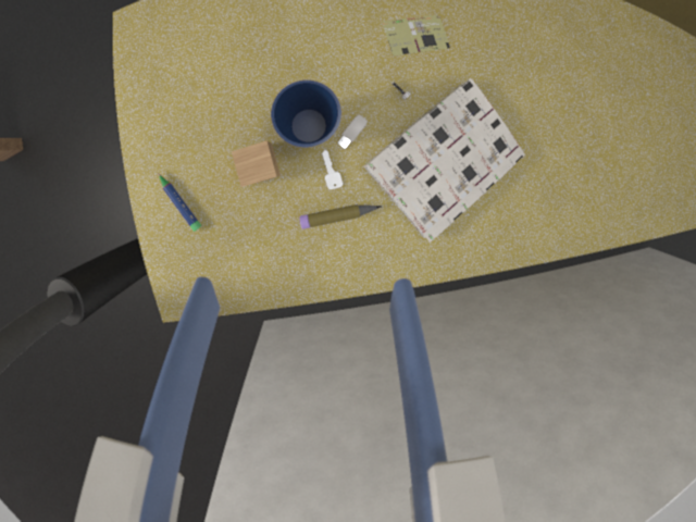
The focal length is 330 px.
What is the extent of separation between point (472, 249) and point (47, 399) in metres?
2.218

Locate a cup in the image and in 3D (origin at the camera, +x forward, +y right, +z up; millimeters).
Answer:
[306,113], at (393, -52, 187)

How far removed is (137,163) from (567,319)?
114.7 cm

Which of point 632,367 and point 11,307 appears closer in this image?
point 632,367

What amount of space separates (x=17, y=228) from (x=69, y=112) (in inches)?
24.20

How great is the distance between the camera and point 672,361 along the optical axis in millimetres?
550

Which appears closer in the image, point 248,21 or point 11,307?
point 248,21

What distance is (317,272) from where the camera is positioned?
0.456m

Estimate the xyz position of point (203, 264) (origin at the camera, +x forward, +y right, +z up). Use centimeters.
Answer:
(43.8, -20.2, -0.5)

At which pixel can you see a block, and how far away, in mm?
(256,163), 367 mm

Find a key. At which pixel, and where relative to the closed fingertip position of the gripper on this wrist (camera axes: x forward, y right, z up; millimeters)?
[332,174], offset (271, 1, 126)

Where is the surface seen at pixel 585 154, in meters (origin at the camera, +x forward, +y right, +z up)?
(0.441, 0.398, 0.175)

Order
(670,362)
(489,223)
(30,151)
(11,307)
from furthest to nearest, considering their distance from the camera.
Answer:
(11,307), (30,151), (670,362), (489,223)

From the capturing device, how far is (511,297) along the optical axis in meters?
1.105

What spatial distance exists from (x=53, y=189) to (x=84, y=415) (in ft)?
3.990

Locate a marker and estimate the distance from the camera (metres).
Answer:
[335,215], 0.419 metres

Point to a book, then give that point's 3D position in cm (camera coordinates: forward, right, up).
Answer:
(446, 160), at (40.2, 12.7, 12.8)

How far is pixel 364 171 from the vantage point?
16.69 inches

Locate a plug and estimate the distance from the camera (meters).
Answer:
(352, 131), 0.401 meters

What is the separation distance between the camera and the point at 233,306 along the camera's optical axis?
0.459 metres

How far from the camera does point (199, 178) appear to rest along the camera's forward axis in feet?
1.332

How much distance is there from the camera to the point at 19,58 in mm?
775

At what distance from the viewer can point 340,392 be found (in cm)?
76.4
